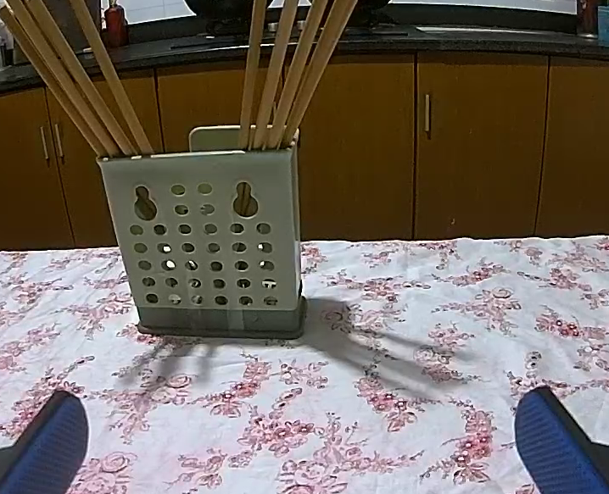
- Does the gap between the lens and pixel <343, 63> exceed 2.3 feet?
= yes
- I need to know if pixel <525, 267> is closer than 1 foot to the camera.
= no
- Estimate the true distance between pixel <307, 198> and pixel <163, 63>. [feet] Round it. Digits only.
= 2
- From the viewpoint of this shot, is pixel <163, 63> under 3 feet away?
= no
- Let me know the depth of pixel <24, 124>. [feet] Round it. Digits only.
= 5
